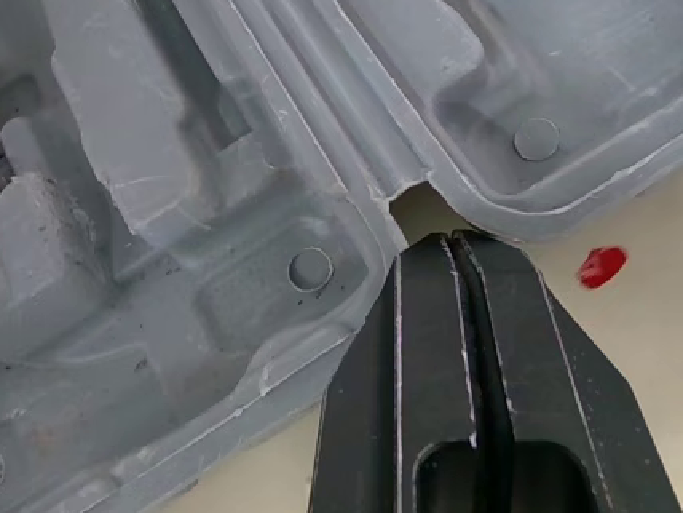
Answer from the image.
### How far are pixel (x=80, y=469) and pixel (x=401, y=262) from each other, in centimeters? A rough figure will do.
8cm

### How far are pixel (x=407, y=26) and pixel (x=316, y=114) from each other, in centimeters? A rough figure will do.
2cm

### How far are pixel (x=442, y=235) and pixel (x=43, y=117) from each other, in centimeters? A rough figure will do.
9cm

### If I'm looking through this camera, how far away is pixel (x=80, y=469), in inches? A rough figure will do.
5in

